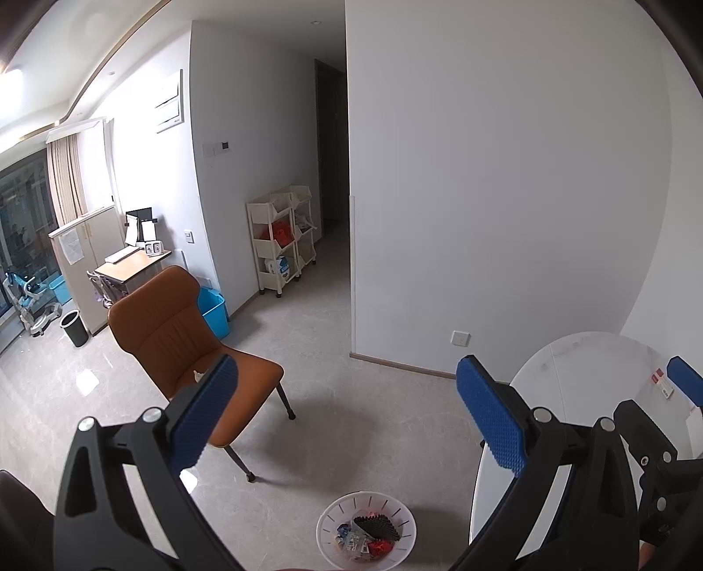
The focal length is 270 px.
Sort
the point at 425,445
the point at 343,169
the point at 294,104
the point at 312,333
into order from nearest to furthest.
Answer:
the point at 425,445 → the point at 312,333 → the point at 294,104 → the point at 343,169

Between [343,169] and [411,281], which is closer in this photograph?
[411,281]

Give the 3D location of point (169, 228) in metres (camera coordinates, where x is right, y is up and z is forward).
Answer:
(-1.419, 0.462, 1.793)

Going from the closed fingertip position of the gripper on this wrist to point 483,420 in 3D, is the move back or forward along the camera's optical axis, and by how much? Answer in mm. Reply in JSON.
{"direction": "back", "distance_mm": 47}

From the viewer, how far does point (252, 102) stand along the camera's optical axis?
171.7 cm

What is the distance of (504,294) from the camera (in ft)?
3.760

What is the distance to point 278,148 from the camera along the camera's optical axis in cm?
219.8

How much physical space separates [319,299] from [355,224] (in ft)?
3.815

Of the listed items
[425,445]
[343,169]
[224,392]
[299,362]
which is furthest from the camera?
[343,169]

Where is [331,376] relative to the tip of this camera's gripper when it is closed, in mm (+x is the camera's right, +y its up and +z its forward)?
(-95, -519, 1454)

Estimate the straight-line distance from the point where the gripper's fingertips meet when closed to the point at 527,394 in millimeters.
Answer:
685

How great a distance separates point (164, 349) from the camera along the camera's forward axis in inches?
36.53

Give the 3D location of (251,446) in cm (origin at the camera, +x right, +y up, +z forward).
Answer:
(-49.4, -83.1, 115.7)

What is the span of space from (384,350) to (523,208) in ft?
3.665

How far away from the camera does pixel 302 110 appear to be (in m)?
2.378

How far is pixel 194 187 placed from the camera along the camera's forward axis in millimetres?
1511

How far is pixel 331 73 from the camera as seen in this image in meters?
2.758

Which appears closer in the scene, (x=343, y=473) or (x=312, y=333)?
(x=343, y=473)

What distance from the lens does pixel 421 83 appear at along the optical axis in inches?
32.56

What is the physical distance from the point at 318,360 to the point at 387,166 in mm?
1233

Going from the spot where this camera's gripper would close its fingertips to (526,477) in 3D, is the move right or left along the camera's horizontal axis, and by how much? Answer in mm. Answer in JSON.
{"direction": "right", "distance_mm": 46}

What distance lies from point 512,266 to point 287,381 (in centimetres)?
139.5

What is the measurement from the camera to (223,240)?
6.075 ft

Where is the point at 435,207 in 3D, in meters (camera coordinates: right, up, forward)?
(0.379, 0.334, 1.082)

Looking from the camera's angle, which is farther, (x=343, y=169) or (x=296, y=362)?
(x=343, y=169)

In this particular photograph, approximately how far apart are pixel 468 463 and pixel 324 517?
890 millimetres

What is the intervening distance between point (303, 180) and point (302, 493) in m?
2.753
